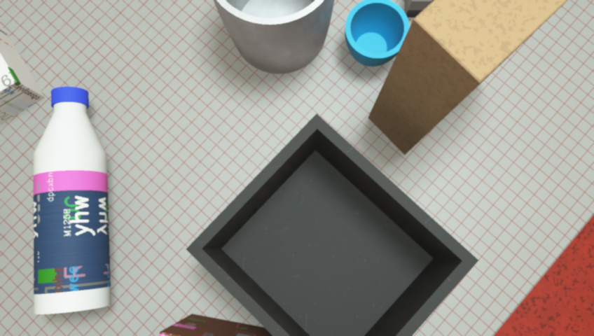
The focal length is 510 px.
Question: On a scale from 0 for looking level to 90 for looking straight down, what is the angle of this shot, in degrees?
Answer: 81°.

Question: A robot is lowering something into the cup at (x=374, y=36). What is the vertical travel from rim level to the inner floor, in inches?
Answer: 1.7 inches.

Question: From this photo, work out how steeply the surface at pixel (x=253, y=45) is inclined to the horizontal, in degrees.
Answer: 88°.

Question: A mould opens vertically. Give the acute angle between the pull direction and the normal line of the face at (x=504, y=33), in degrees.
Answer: 0°.

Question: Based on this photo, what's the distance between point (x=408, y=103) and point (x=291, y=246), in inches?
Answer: 6.4 inches.

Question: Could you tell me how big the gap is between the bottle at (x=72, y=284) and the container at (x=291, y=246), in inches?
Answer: 3.1 inches.

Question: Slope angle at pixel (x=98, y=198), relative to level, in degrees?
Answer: 70°.

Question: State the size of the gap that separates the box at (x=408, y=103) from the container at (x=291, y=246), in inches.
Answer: 1.8 inches.

